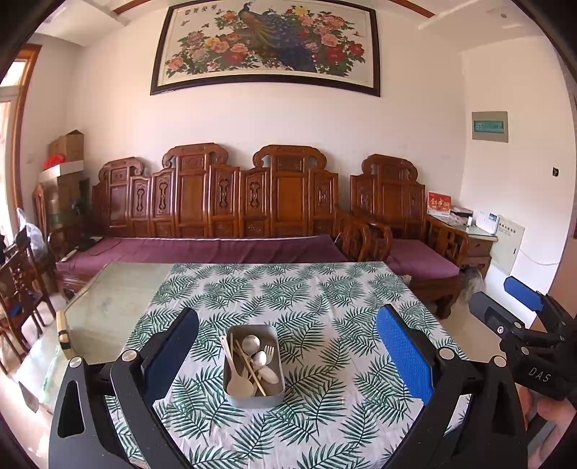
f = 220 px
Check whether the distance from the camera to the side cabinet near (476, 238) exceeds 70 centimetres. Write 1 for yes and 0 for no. 1
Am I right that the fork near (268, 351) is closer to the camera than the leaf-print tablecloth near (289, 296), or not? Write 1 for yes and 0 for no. 1
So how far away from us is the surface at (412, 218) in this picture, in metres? The camera sees the surface at (412, 218) at a depth of 1.62 metres.
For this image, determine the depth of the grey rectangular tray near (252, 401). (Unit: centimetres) The grey rectangular tray near (252, 401) is at a depth of 34 centimetres.
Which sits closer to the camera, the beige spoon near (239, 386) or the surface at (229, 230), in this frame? Between the beige spoon near (239, 386) and the surface at (229, 230), the lens is nearest to the beige spoon near (239, 386).
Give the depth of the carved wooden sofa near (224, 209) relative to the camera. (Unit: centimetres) The estimated depth of the carved wooden sofa near (224, 209) from the camera is 151 centimetres.
